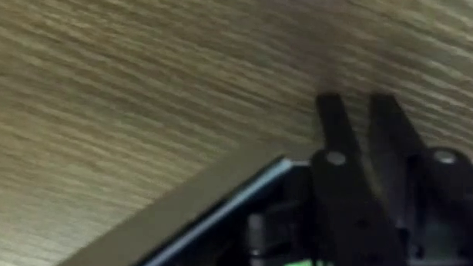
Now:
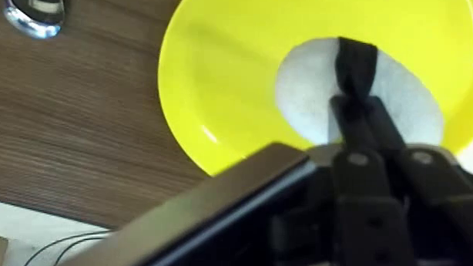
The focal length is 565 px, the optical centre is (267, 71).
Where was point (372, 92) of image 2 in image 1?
moved
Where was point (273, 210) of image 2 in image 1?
on the gripper
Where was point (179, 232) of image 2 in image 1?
on the gripper
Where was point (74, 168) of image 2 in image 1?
out of view
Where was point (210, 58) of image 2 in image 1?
out of view
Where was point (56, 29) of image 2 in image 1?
out of view
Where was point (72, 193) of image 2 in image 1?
out of view
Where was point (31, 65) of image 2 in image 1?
out of view
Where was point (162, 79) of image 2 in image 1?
out of view
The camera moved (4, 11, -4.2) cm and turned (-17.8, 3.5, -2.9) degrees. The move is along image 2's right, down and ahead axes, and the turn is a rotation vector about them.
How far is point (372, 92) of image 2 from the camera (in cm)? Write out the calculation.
Same point in image 1: it moved, so can't triangulate
Estimated depth ~ 17.5 cm
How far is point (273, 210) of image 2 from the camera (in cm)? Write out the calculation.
Same point in image 1: it moves with the camera, so can't triangulate
Estimated depth ~ 10.9 cm
